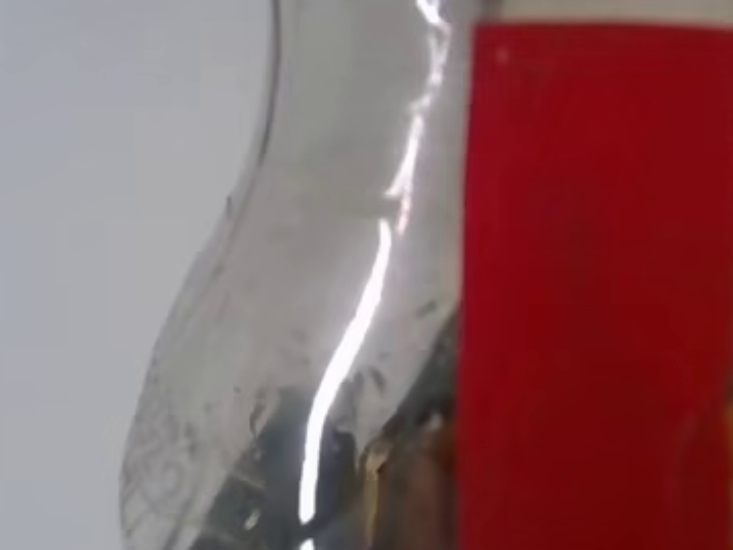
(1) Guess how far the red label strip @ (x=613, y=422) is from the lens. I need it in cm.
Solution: 11.4 cm
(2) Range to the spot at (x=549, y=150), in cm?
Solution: 17.7 cm
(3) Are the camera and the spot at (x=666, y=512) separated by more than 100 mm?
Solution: No
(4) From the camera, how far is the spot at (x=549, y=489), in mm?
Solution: 94 mm
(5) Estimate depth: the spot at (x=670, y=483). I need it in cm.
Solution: 9.3 cm
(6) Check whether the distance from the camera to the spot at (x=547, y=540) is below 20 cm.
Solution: Yes
